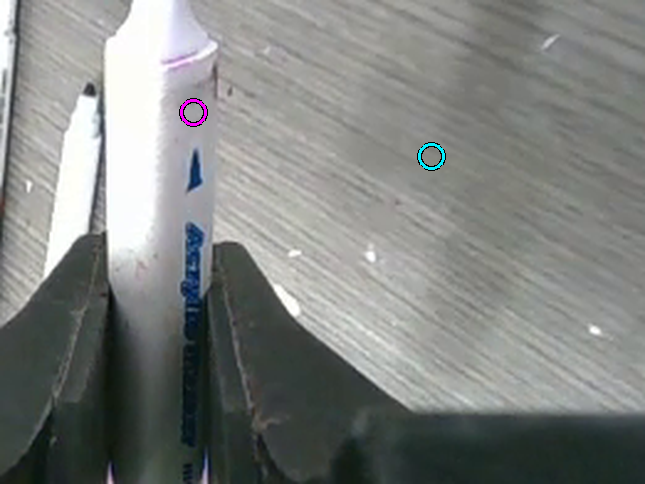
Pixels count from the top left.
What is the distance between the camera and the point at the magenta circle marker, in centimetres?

approximately 10.4 centimetres

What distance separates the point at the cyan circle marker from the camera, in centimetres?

approximately 18.9 centimetres

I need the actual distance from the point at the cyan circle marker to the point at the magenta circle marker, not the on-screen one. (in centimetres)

approximately 9.2 centimetres

